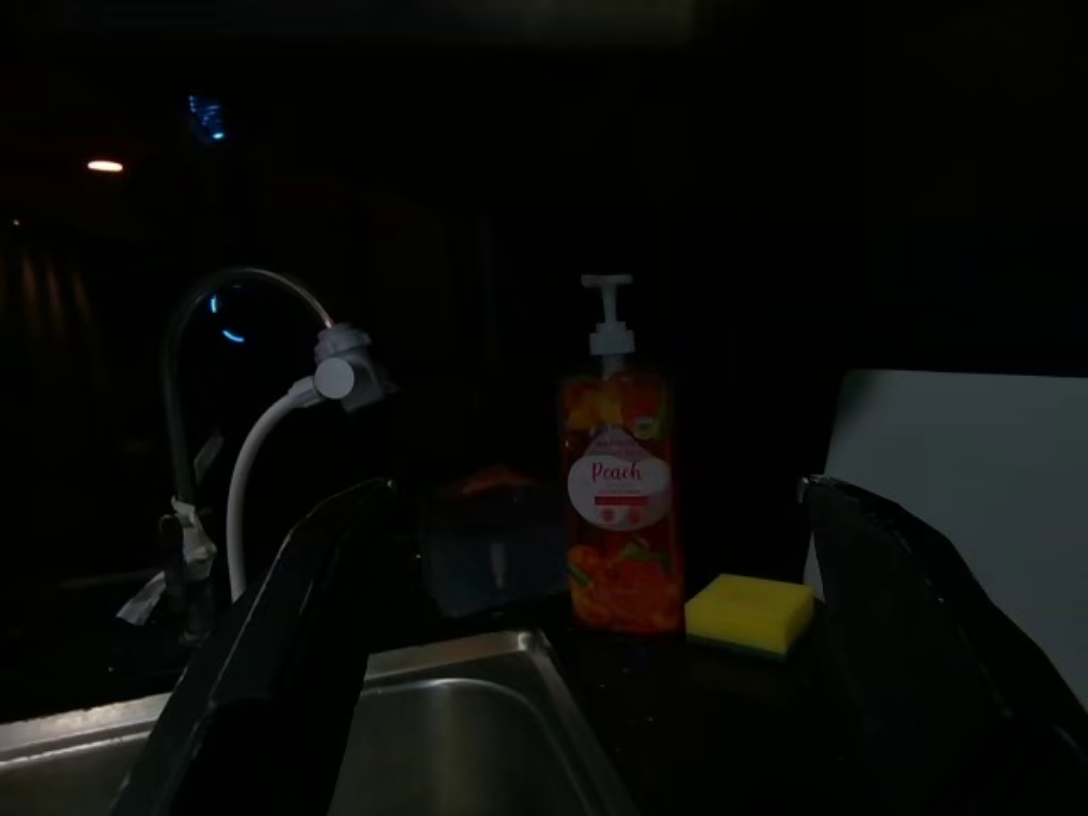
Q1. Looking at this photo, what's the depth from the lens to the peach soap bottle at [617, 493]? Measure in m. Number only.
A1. 0.487

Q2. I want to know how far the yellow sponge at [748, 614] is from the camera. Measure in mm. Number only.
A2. 475

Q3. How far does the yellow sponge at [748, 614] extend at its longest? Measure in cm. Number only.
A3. 8.5

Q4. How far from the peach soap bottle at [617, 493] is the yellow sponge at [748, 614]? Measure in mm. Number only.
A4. 123

